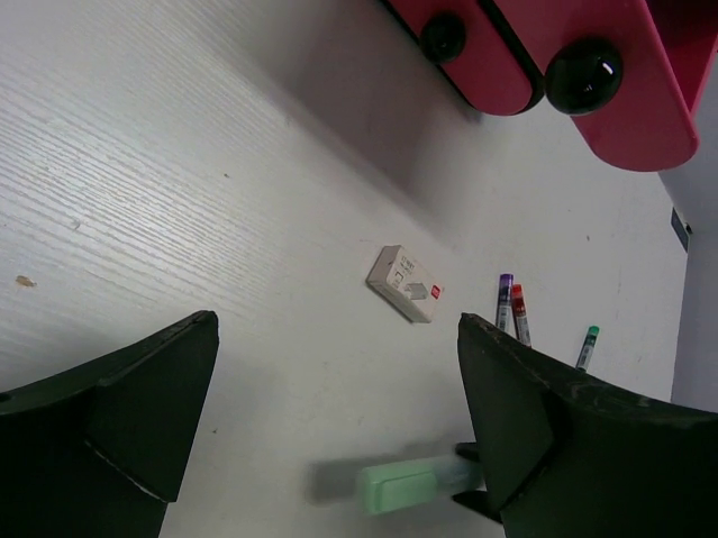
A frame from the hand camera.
Along the camera's optical axis, how much farther is the surface at (621, 42) than the surface at (102, 516)?
[A] 6.0 inches
[B] 2.6 inches
[C] 3.9 inches
=> C
what depth is the surface at (32, 26) at
[A] 7.0 inches
[B] 25.3 inches
[C] 13.3 inches
[D] 48.3 inches
=> A
For the log: distance between the surface at (459, 395) and the surface at (102, 516)?
[A] 17.1 inches
[B] 12.0 inches
=> B
whether the surface at (527, 257) is farther from the viewer than the surface at (459, 395)
[A] No
[B] Yes
=> B
depth of the surface at (256, 491)
[A] 20.3 inches
[B] 9.4 inches
[C] 4.3 inches
[D] 44.0 inches
=> B
